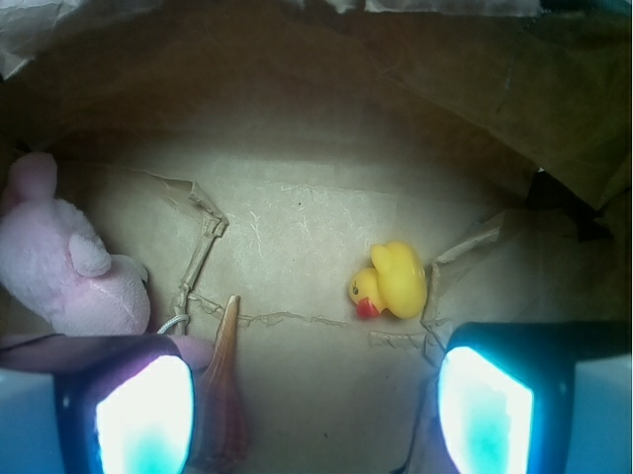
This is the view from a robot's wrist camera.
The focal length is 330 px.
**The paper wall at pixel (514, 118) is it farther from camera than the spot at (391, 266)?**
nope

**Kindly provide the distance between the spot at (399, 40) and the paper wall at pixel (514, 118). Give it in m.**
approximately 0.042m

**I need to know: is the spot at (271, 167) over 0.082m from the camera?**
yep

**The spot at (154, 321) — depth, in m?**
approximately 0.143m

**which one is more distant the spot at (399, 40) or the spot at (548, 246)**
the spot at (548, 246)

